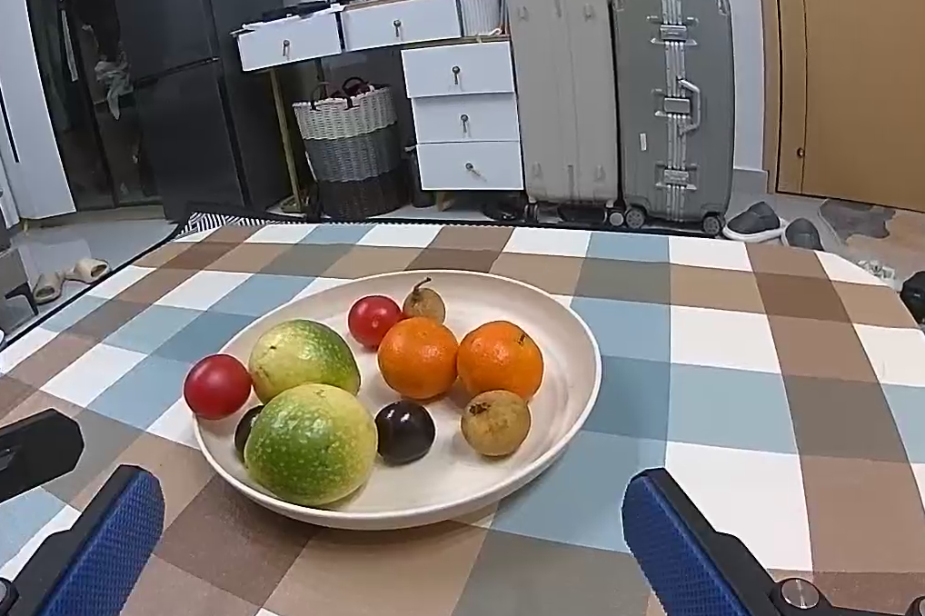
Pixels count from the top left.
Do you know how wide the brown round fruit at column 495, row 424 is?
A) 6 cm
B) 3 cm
B)
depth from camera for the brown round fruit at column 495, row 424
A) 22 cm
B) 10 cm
A)
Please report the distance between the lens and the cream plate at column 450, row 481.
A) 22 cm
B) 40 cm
A)
